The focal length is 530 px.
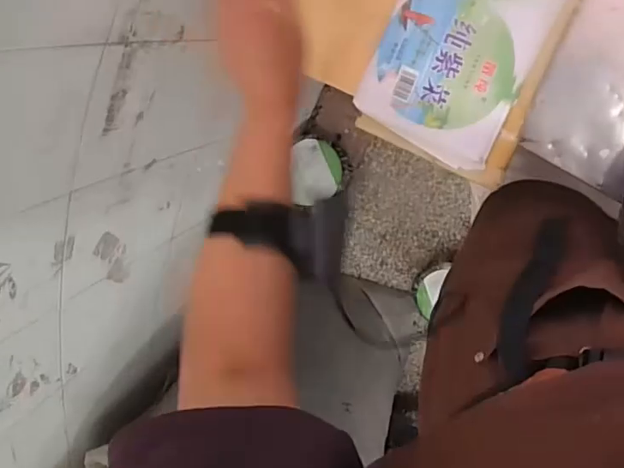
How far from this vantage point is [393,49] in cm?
50.1

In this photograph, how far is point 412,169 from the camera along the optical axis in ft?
4.152

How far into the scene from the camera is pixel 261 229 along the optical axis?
38.3cm

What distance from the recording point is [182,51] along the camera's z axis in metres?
0.712

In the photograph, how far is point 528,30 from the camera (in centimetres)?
44.1

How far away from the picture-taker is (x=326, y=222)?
41.4 centimetres

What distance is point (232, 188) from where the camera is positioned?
1.290ft

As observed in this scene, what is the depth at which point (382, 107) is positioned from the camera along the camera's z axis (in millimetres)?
523

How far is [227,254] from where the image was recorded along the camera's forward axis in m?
0.376
